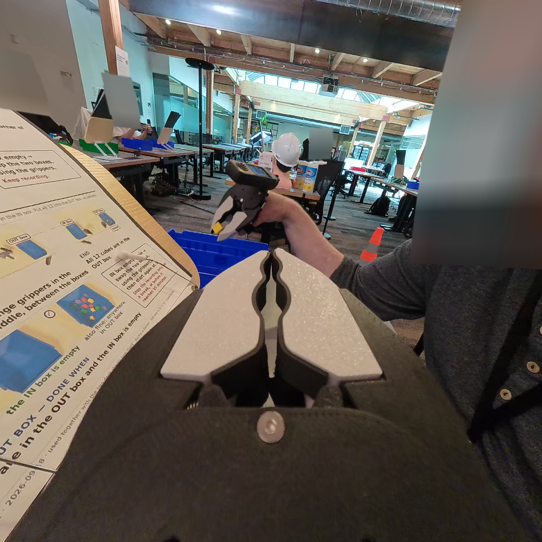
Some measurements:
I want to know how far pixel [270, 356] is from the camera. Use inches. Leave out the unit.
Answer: 17.2
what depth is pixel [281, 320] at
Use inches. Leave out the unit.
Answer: 3.1
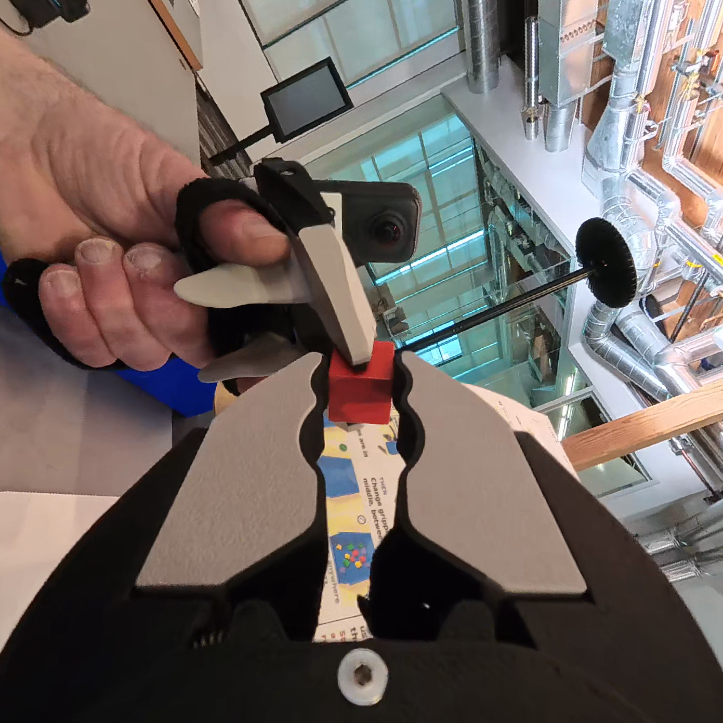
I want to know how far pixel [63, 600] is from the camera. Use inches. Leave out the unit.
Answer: 2.3
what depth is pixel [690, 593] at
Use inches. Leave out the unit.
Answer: 134.6
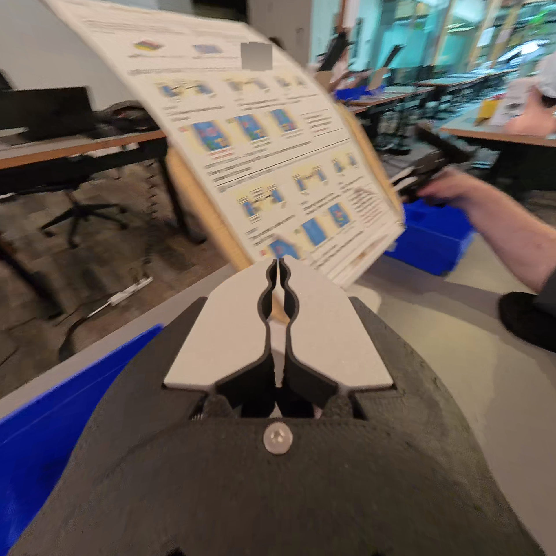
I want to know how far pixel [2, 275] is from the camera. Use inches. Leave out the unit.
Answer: 66.0
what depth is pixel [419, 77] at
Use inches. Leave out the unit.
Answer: 183.1
